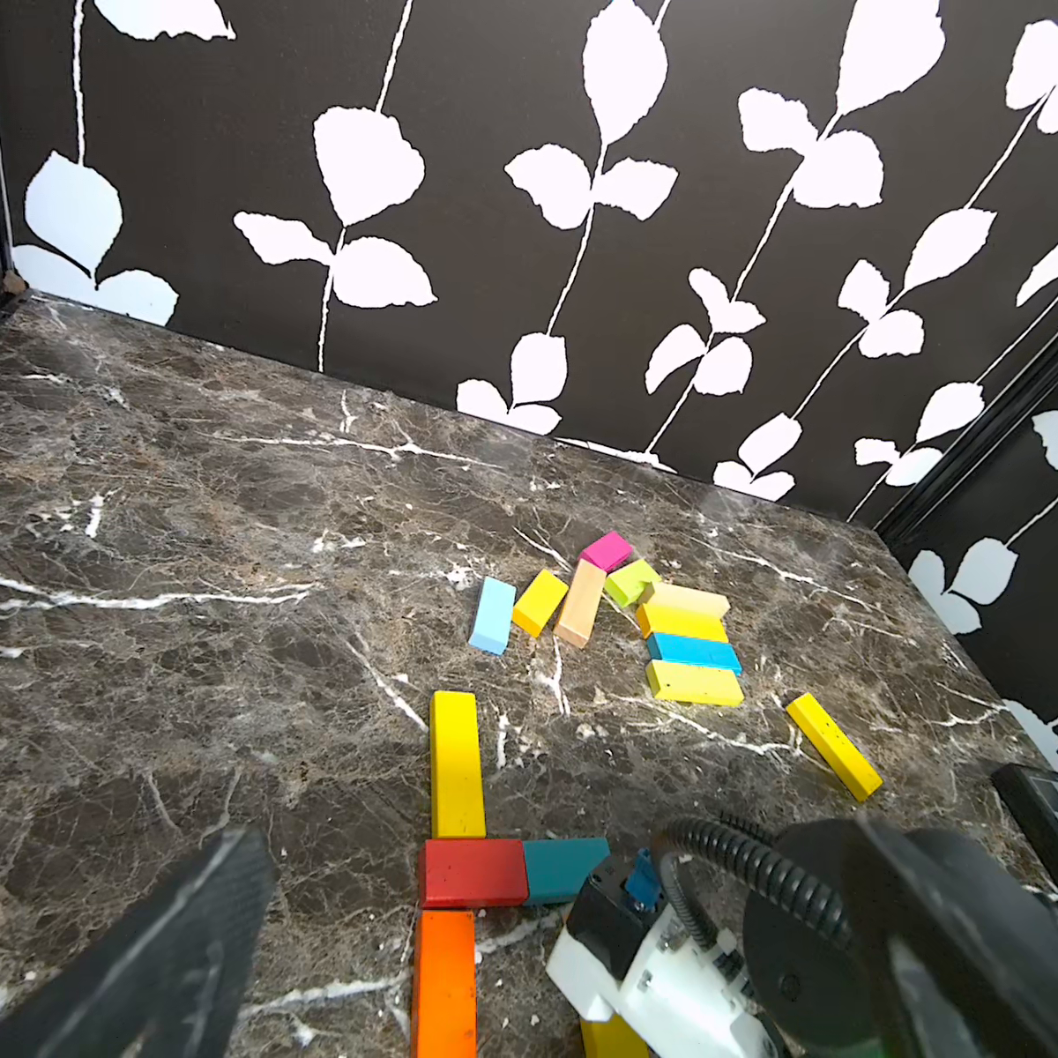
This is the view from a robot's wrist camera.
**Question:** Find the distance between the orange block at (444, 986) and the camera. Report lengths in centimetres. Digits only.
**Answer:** 29

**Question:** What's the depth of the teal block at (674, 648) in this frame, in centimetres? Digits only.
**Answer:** 54

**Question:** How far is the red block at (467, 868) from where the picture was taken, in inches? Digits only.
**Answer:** 13

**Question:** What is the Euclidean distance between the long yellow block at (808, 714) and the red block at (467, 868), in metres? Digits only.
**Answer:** 0.36

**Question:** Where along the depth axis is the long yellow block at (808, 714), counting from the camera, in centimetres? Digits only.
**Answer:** 55

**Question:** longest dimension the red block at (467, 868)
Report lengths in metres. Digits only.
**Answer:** 0.06

